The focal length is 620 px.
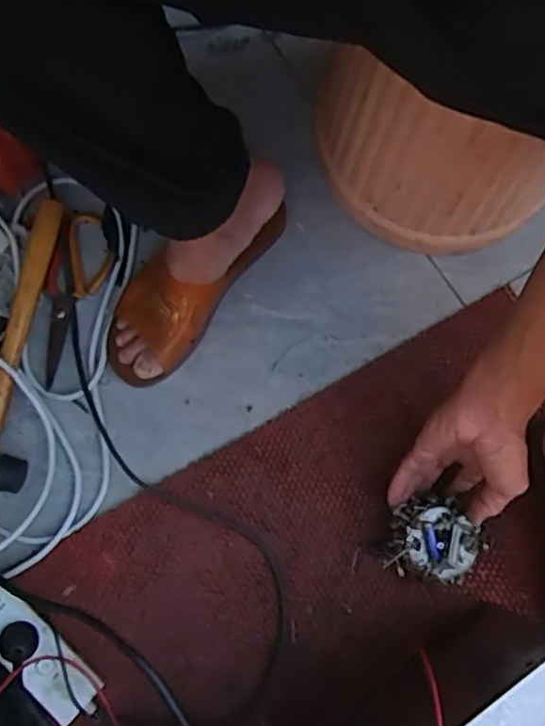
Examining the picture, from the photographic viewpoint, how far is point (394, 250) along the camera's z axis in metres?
0.737

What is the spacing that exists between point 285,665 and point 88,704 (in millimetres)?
195

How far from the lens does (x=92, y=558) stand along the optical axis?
636 millimetres

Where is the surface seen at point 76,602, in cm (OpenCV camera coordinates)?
(-20.1, 24.7, 62.7)

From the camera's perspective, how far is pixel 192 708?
0.615 m

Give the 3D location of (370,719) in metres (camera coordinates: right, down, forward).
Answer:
(0.096, 0.351, 0.596)

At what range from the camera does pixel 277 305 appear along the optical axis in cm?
72.0

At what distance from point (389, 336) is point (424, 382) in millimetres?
66

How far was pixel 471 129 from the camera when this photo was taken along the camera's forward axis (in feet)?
1.790

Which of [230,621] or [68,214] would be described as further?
[68,214]

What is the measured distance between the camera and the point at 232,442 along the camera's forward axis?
2.227 feet

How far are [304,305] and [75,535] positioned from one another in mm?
355

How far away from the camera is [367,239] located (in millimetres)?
741

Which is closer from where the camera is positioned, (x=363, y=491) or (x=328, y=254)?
(x=363, y=491)

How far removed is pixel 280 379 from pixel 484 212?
11.00 inches

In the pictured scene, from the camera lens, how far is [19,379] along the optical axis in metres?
0.673

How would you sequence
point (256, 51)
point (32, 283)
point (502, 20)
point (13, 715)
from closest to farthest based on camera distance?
point (502, 20)
point (13, 715)
point (32, 283)
point (256, 51)

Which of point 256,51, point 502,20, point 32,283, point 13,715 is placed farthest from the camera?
point 256,51

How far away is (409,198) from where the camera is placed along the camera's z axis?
663mm

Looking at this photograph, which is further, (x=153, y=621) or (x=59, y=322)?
(x=59, y=322)

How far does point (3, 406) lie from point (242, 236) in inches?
12.15

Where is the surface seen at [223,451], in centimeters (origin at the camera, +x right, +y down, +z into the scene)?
(-5.4, 9.8, 67.7)

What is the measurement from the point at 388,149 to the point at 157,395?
0.351 metres
